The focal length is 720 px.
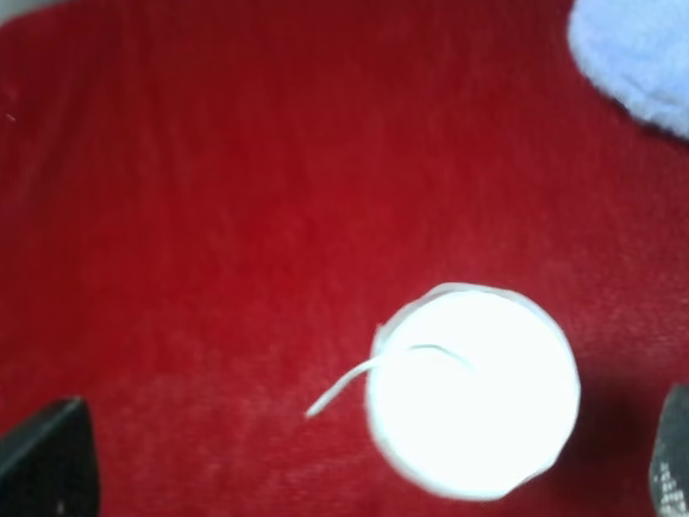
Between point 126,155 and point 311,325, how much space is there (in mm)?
133

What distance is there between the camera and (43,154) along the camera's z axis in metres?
0.382

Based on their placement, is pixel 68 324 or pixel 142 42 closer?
pixel 68 324

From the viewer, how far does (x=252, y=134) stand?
0.362 metres

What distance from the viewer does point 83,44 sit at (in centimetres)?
39.3

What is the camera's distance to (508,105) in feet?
1.118

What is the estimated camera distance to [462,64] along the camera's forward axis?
35.0 cm

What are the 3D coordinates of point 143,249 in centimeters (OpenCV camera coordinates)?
(-9.9, -0.4, 35.9)

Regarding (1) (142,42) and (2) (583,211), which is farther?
(1) (142,42)

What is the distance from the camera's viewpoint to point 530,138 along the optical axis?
0.335 metres

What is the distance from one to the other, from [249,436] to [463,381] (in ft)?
0.593

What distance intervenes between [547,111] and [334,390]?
162 mm

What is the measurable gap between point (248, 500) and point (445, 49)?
0.758 ft

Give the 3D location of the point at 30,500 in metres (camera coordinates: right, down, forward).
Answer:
(-0.044, 0.034, 0.102)

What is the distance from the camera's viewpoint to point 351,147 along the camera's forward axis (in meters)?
0.351

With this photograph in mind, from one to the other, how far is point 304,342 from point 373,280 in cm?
4.3

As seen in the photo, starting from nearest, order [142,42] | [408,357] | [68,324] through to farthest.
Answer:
[408,357]
[68,324]
[142,42]

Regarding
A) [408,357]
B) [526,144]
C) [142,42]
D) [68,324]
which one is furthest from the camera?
[142,42]

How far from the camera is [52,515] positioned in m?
0.108

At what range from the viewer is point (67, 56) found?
1.292 feet

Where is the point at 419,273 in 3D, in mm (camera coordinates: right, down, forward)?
(34, 7, 331)

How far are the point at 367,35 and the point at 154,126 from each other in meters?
0.118

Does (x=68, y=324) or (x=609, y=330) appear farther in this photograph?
(x=68, y=324)
